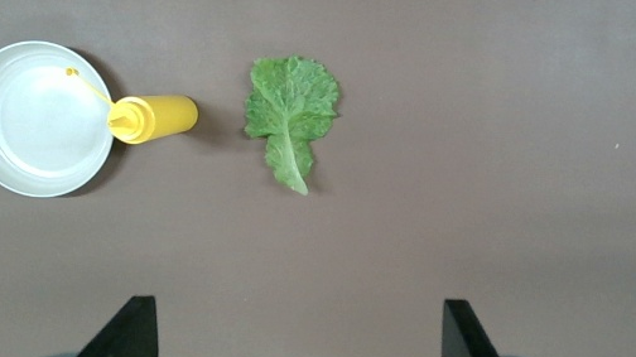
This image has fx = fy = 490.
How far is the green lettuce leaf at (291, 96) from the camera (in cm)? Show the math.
Actual size ≈ 13.6 cm
Opposite edges: (267, 162), (306, 59)
Apparent size = sqrt((306 - 267)^2 + (162 - 59)^2) = 110 px
Depth = focal length * actual size / apparent size = 490 * 13.6 / 110 = 60.6 cm
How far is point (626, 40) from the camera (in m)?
0.588
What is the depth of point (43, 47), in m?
0.608
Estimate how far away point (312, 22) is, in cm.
60.8
